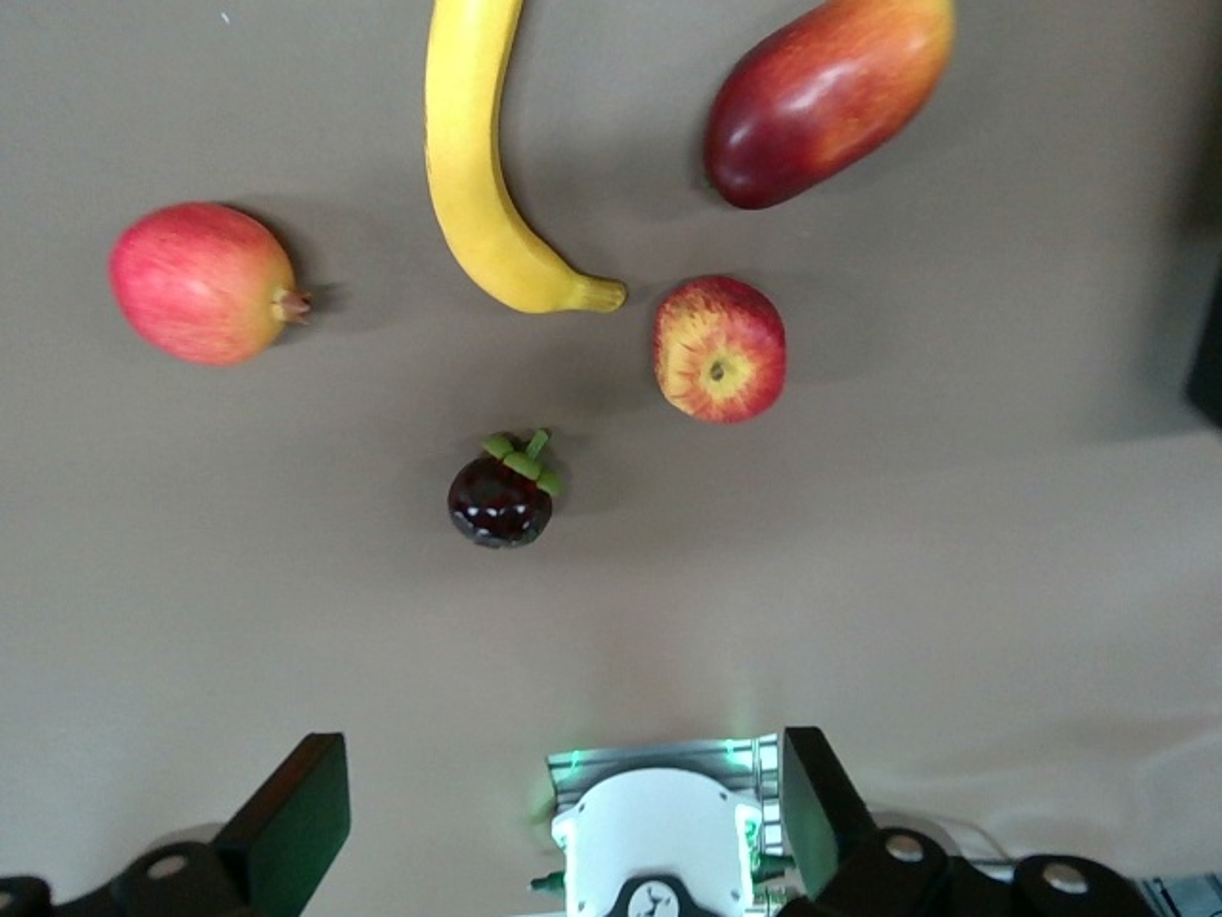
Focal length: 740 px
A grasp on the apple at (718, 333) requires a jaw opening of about 65 millimeters.
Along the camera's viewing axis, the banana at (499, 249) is 360 millimeters out.
